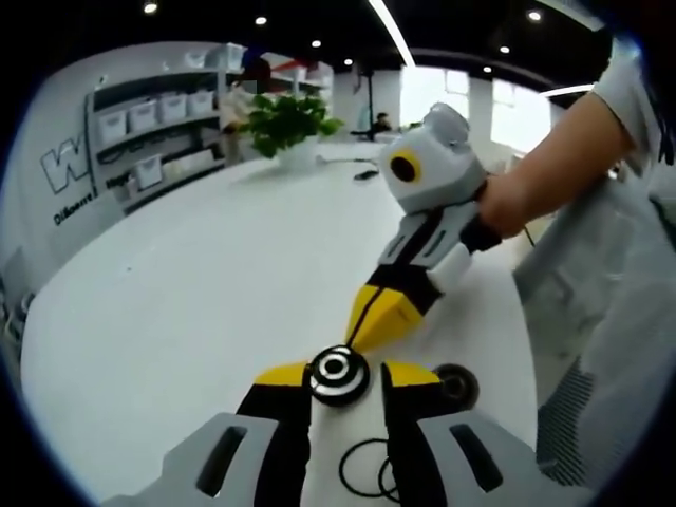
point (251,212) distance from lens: 43.8 centimetres
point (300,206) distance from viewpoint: 44.9 centimetres
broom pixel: Not in view
